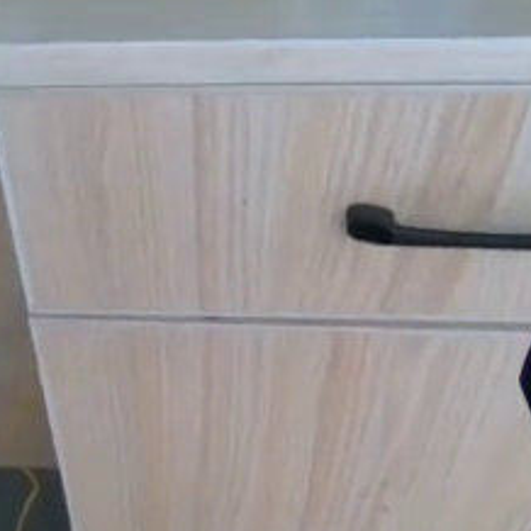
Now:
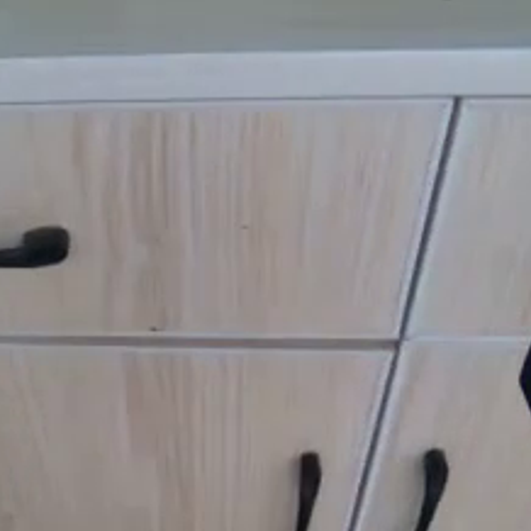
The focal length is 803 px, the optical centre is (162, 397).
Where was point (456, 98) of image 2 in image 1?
out of view
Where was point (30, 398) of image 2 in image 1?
[486, 386]
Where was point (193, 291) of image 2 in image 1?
out of view
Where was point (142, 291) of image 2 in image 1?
out of view
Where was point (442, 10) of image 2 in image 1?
out of view
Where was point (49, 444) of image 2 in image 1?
[477, 434]
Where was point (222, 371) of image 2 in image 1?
out of view
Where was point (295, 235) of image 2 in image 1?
out of view
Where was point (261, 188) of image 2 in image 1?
out of view
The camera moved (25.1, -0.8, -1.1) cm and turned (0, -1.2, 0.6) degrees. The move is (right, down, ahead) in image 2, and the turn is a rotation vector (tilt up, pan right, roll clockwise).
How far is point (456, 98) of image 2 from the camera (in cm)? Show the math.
In image 1: out of view, so can't triangulate
Estimated depth ≈ 29.6 cm
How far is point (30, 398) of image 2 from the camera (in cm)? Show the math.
In image 1: (486, 386)
Lens distortion: small
With the camera's turn undone = (486, 386) rotated by (0, 1.2, -0.6) degrees = (506, 382)
Parallax in x = 506 − 30 = 476 px
Pixels from centre = 506 − 162 = 344 px
Depth = (focal length × move right − pixels from centre × move ahead) ÷ parallax = (803 × 25.1 − 344 × (-1.1)) ÷ 476 = (20155.3 − (-378.4)) ÷ 476 = 20533.7 ÷ 476 = 43.1 cm
